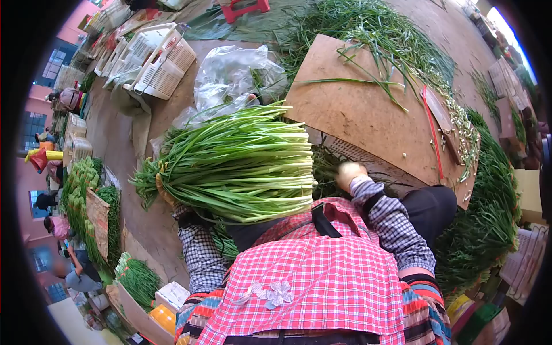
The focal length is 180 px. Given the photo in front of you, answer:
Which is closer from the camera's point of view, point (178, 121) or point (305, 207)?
point (305, 207)

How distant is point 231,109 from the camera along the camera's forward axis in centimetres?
78.5

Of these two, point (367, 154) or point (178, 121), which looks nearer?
point (367, 154)

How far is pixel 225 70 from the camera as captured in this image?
88.2cm

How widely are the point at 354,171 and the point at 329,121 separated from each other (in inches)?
5.85

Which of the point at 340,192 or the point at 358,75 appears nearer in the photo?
the point at 358,75

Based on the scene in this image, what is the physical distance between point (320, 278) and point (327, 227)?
5.54 inches

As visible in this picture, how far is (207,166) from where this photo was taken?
32.4 cm

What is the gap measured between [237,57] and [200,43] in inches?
22.23

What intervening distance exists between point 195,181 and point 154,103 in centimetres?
113.4

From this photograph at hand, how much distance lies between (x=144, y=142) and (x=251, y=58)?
37.03 inches

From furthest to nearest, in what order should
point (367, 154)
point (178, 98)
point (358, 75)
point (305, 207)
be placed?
point (178, 98), point (367, 154), point (358, 75), point (305, 207)

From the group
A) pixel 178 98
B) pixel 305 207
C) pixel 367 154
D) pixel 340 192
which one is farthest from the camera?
pixel 178 98

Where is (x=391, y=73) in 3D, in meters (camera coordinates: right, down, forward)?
(0.339, -0.339, 0.412)

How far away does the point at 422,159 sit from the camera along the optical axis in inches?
16.54

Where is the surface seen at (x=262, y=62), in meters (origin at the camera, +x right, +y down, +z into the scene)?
(-0.114, -0.597, 0.749)

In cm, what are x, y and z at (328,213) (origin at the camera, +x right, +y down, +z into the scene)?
(10.0, 7.8, 39.5)

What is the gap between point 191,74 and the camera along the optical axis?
932 millimetres

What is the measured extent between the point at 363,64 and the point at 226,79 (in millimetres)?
797

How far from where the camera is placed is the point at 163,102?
0.95 meters

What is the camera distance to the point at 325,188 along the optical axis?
685 mm

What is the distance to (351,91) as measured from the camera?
432 millimetres

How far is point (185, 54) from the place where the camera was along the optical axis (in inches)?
31.78
